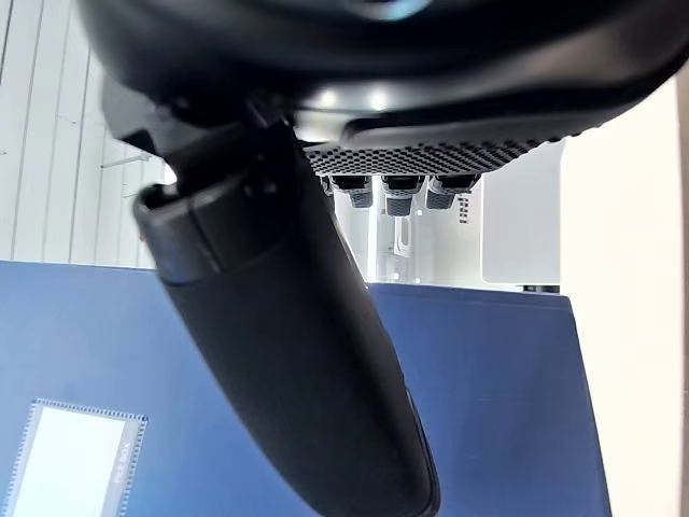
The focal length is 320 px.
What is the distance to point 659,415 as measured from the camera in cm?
15.2

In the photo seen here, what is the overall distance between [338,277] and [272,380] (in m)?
0.02

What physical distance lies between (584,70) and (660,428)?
0.604 feet

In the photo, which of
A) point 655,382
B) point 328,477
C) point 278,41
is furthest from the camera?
point 655,382

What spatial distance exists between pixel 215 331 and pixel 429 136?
0.159ft

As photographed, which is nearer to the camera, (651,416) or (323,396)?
(323,396)

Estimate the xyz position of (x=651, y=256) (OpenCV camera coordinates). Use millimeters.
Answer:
(155, -3, 168)

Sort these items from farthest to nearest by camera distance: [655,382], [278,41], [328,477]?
[655,382] → [328,477] → [278,41]

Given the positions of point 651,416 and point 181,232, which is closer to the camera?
point 181,232

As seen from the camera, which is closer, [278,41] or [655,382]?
[278,41]

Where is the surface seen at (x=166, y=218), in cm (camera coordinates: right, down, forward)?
(-2.7, -0.6, 4.7)

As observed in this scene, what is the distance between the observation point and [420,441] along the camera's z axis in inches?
3.28

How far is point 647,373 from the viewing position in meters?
0.17

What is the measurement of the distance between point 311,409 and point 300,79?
0.180 ft

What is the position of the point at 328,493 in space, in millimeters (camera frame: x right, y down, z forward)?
(-5, 49, 70)

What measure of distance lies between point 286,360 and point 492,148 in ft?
0.18

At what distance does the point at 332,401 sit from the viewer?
0.06 metres

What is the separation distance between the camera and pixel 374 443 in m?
0.07

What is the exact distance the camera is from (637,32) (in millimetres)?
41

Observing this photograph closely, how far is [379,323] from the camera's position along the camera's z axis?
70 mm

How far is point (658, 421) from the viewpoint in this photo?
151 millimetres

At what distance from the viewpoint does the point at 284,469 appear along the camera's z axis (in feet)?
0.22

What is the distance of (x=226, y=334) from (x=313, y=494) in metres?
0.04
